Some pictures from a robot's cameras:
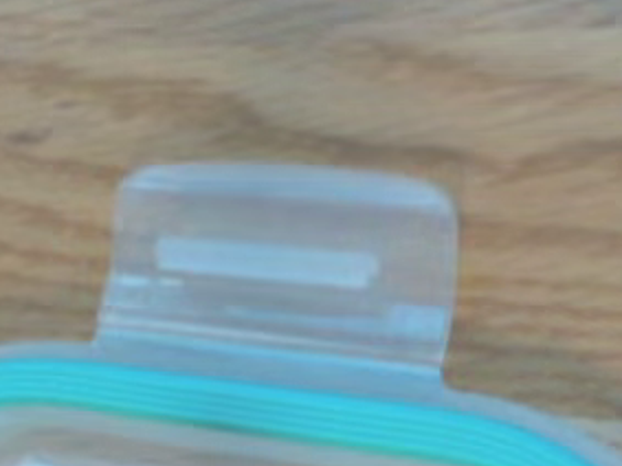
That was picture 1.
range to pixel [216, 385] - 174 mm
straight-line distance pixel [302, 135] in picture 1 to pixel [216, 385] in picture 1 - 37 mm
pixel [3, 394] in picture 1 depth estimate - 183 mm
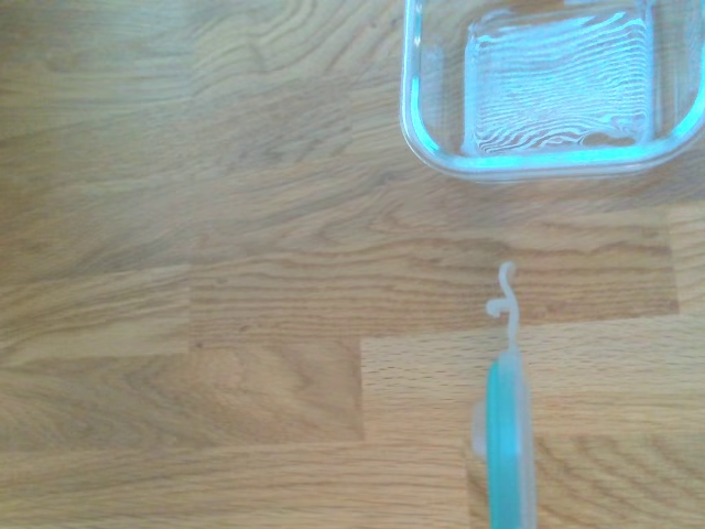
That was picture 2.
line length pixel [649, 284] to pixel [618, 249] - 20 mm
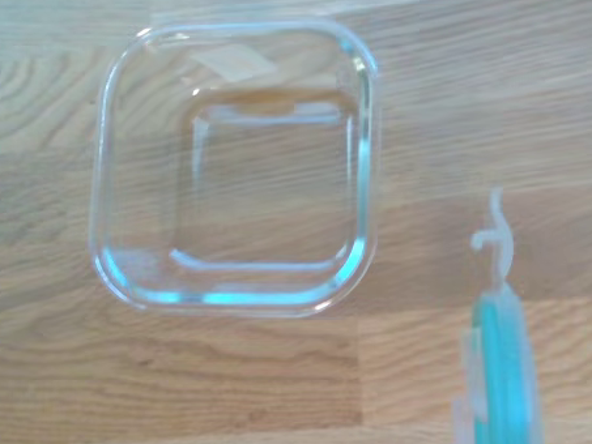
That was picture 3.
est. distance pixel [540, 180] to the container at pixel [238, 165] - 151 mm
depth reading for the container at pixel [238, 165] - 403 mm
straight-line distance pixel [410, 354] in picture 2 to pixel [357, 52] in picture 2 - 171 mm
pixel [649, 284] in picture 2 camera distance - 300 mm
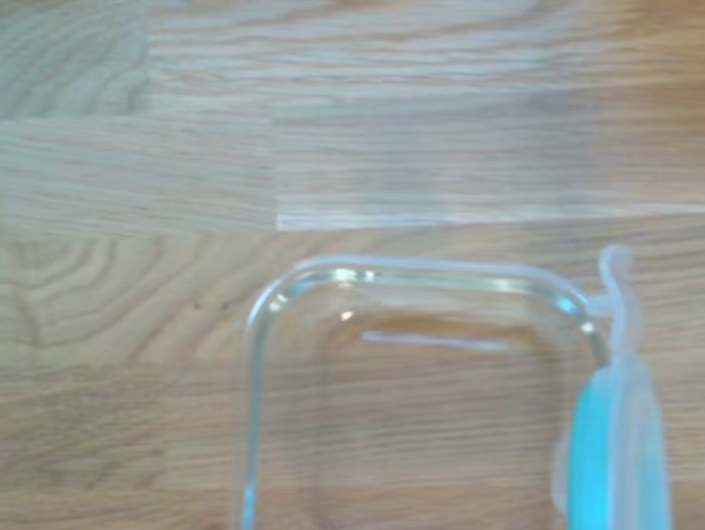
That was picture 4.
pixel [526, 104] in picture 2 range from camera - 333 mm
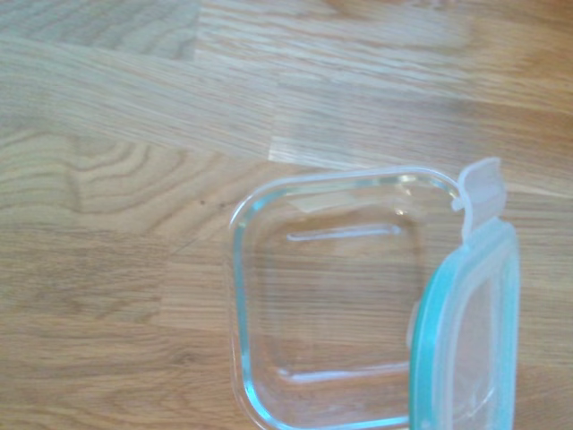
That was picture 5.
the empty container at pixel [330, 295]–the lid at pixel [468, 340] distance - 86 mm
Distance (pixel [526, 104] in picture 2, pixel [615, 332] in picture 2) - 120 mm
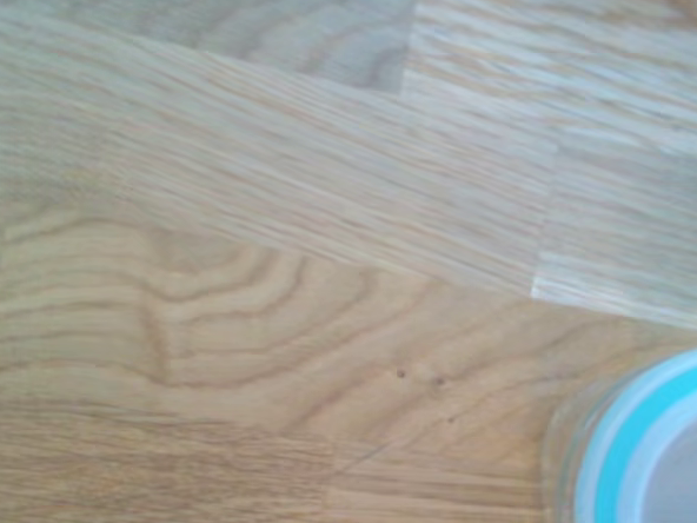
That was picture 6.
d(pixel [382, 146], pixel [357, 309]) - 49 mm
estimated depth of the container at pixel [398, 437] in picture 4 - 347 mm
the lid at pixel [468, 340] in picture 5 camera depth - 318 mm
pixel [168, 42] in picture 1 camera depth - 193 mm
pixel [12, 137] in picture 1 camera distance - 199 mm
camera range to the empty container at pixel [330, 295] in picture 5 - 314 mm
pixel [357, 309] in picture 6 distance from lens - 208 mm
